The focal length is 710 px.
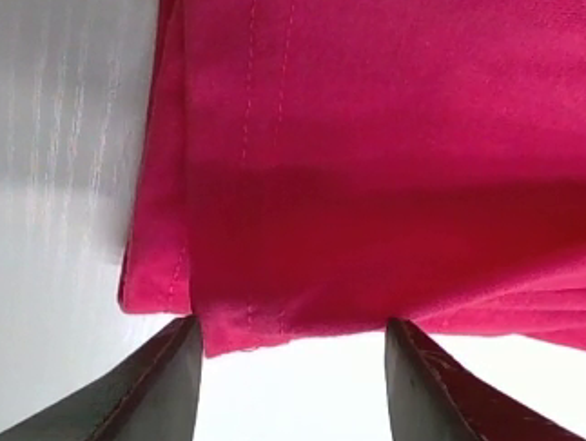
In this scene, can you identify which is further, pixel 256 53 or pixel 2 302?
pixel 2 302

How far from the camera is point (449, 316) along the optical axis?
0.193m

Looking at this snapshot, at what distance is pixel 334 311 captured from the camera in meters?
0.165

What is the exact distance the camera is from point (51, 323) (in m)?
0.208

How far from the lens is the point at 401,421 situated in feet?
0.420

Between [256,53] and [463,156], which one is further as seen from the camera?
[463,156]

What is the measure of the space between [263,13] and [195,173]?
0.038 metres

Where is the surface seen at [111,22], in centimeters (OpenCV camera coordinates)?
(-3.6, -3.9, 14.2)

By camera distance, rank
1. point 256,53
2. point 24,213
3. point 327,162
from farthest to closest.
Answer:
point 24,213 → point 327,162 → point 256,53

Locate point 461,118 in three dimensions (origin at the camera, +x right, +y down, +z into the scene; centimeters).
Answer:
(3.5, -2.1, 14.6)

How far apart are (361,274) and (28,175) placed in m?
0.082

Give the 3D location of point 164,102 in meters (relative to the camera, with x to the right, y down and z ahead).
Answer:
(-0.026, -0.024, 0.146)

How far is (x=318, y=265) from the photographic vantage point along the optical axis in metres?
0.162

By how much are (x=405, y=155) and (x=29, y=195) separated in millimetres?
90

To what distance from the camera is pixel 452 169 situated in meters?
0.157

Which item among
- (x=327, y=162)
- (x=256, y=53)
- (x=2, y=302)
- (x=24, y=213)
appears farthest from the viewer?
(x=2, y=302)

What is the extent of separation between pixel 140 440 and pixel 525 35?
9.5cm

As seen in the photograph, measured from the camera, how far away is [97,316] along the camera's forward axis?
206mm

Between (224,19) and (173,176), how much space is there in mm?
39

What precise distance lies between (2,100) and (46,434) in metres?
0.093

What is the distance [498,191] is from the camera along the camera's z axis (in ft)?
0.526

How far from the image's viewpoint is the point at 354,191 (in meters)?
0.158

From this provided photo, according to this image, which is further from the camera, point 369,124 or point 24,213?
point 24,213
